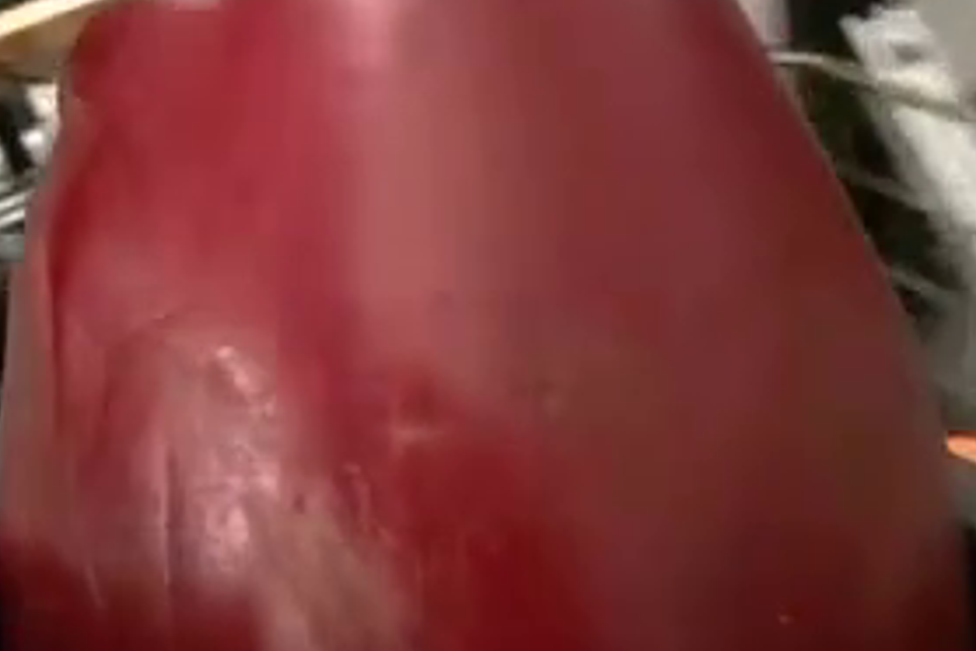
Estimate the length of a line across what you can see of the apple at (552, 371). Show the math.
Actual size: about 5.9 cm
Opposite edges: (8, 371), (918, 371)
Size in pixels = 918 - 8 = 910 px
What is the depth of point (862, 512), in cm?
6.5
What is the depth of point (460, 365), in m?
0.063
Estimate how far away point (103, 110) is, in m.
0.076
